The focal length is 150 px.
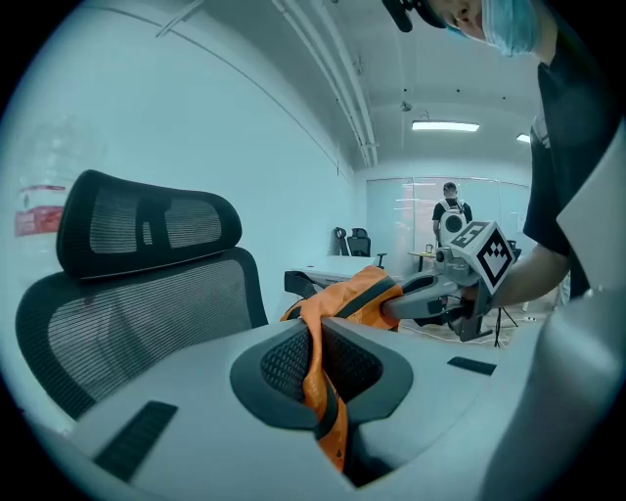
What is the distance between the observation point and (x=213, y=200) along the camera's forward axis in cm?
32.4

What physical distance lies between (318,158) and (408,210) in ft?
8.54

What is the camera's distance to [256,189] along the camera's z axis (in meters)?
0.91

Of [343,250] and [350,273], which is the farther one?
[343,250]

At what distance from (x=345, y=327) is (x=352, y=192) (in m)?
3.46

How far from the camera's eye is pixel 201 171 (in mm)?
575

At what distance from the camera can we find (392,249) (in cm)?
334.8

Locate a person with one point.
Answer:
(447, 206)

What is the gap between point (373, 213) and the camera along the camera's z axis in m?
3.48

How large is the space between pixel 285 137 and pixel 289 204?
0.60 metres

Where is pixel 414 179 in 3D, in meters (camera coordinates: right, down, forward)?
(2.360, -1.601, 2.947)

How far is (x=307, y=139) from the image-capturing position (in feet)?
4.72

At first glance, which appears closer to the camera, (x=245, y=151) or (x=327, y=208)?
(x=245, y=151)

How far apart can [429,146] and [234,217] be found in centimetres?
442.3

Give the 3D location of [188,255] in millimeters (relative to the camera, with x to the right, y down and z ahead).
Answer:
(-262, 18, 253)

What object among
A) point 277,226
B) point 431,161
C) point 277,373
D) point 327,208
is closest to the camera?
point 277,373

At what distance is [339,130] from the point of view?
2.44 metres

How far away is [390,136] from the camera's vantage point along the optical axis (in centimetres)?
295.8
